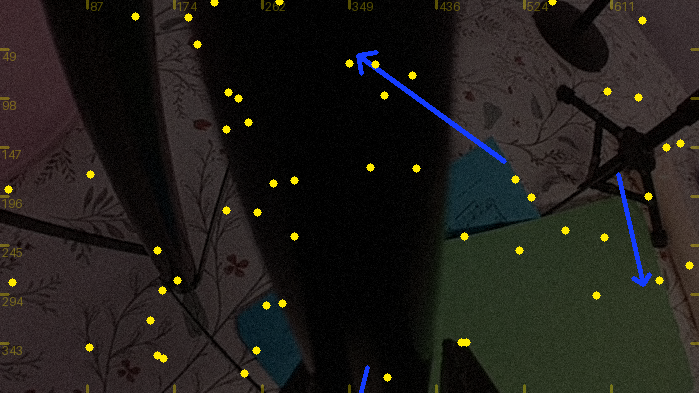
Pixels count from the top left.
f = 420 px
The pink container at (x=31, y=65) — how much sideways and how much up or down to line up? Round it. Roughly 25 cm left and 4 cm up.
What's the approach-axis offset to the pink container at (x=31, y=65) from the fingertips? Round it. 16 cm or so.
